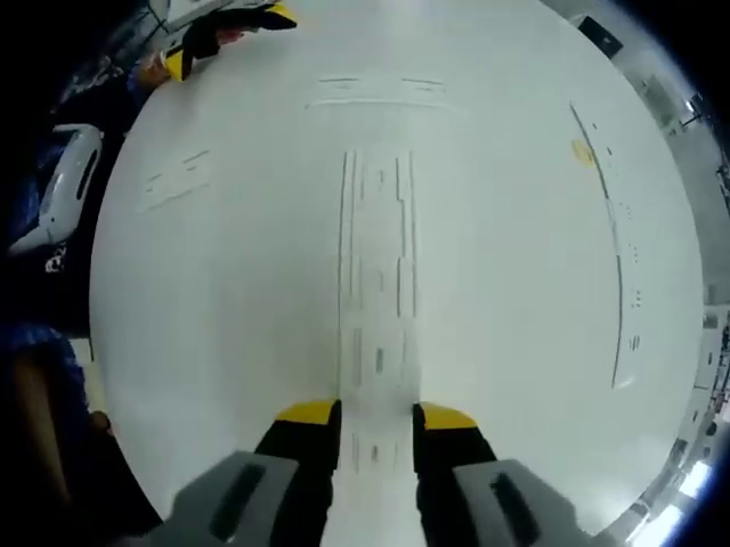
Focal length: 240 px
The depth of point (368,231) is 5.1 inches.
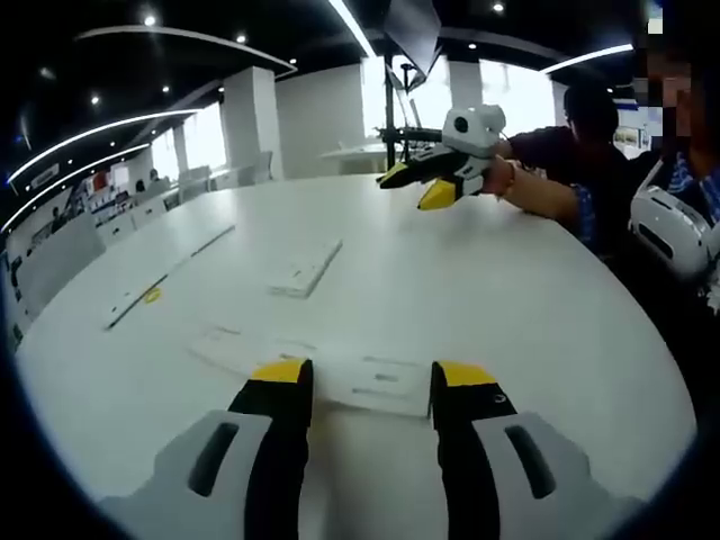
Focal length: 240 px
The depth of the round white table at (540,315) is 6.1 inches.
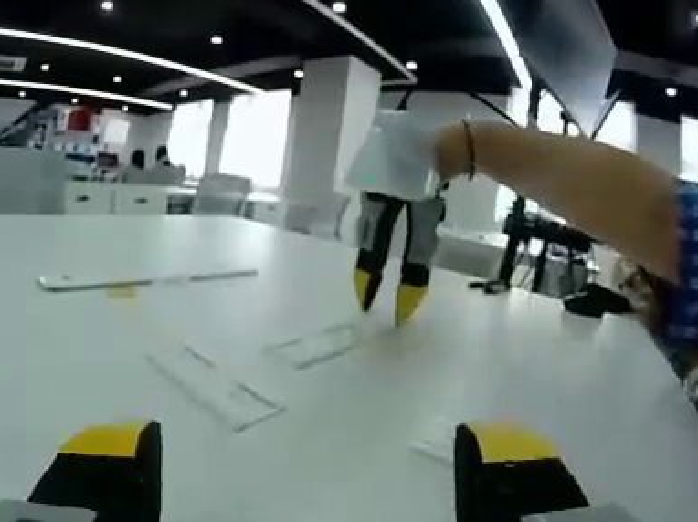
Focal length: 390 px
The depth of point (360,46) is 171.4 inches.
